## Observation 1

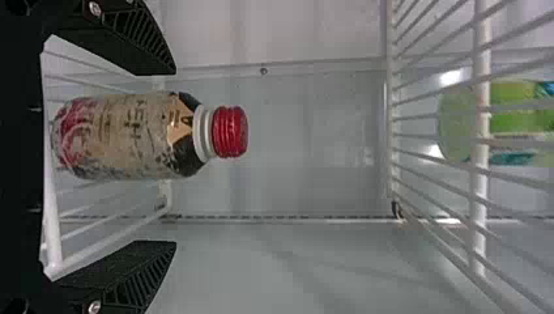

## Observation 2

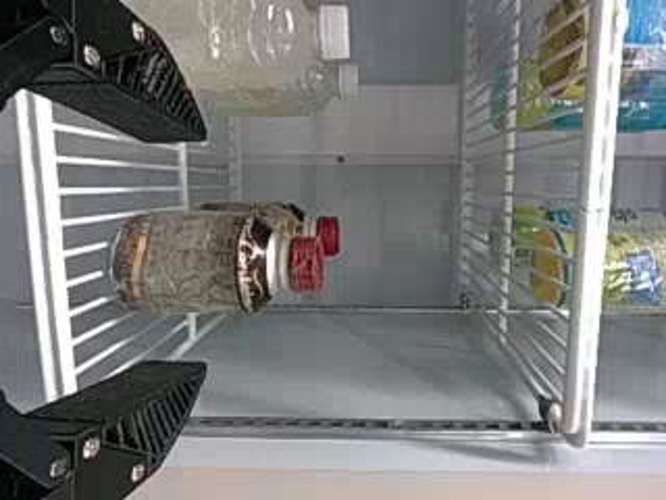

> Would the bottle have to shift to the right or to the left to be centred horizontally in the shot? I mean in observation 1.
Right
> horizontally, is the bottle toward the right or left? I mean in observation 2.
Left
